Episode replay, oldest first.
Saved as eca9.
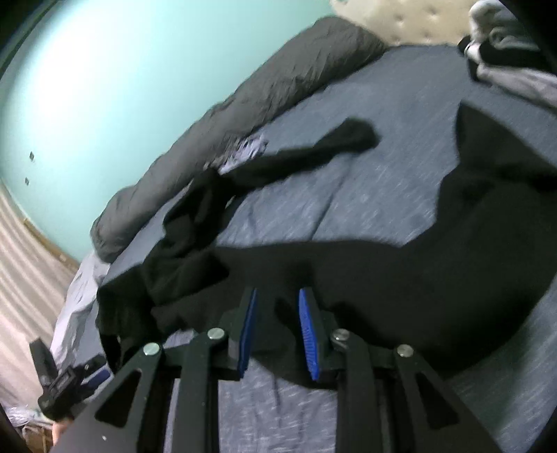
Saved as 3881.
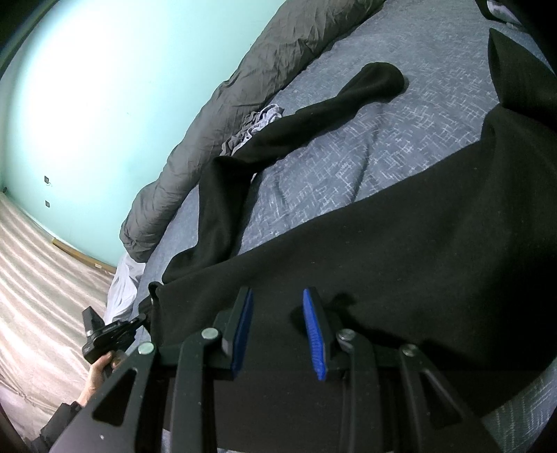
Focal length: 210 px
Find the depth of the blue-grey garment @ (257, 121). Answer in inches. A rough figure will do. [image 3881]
Around 24 inches
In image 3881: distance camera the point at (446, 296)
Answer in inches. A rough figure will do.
Around 4 inches
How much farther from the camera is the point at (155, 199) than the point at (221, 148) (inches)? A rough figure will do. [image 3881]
Around 6 inches
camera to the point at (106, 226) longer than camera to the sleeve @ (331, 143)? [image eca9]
Yes
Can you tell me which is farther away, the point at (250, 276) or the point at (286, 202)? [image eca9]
The point at (286, 202)
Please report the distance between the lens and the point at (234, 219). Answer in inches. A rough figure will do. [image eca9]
Around 15 inches
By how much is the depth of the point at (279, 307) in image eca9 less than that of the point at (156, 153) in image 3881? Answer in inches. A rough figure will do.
34 inches
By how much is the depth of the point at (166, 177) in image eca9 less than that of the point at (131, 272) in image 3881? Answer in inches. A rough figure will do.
12 inches
